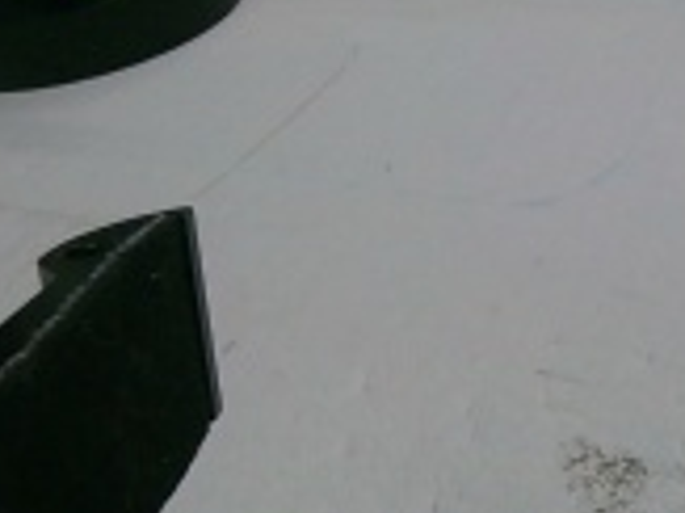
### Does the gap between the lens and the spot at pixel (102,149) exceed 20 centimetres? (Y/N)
Y

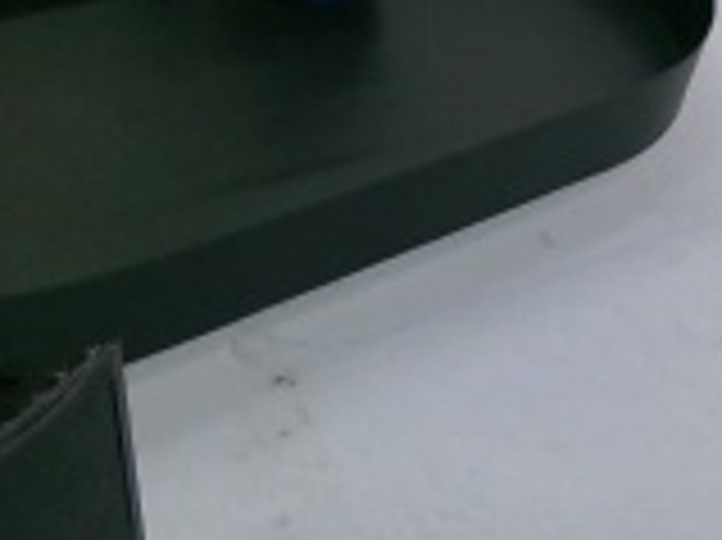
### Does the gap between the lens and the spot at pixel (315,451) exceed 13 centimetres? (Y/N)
Y

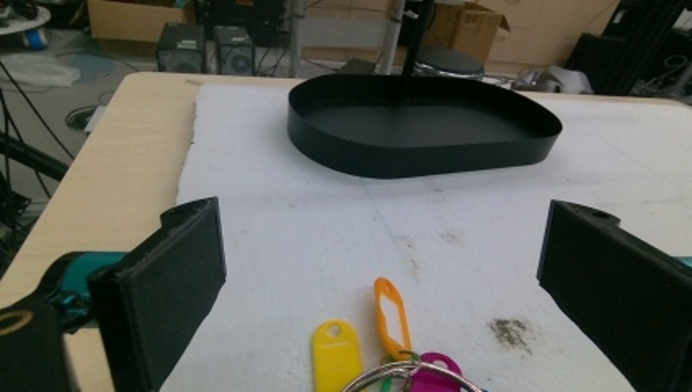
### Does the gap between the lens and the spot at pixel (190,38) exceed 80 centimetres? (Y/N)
Y

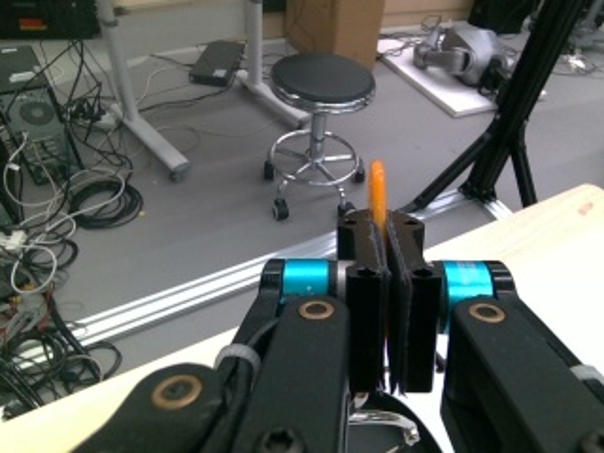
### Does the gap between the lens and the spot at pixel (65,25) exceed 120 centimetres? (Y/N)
Y

